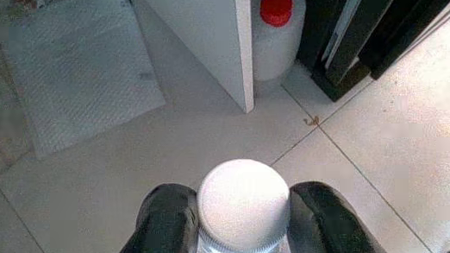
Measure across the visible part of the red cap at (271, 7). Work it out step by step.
True span ≈ 4.1 cm
Edges: (260, 7), (292, 7)
Apparent span = 292 - 260 = 32 px
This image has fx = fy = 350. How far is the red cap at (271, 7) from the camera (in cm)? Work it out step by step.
Distance from the camera = focal length · true span / apparent span = 350 · 4.1 / 32 = 44.8 cm
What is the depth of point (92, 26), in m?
0.740
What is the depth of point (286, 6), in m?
0.445
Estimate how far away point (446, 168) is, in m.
0.645
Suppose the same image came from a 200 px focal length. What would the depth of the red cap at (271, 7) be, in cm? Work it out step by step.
Distance from the camera = focal length · true span / apparent span = 200 · 4.1 / 32 = 25.6 cm
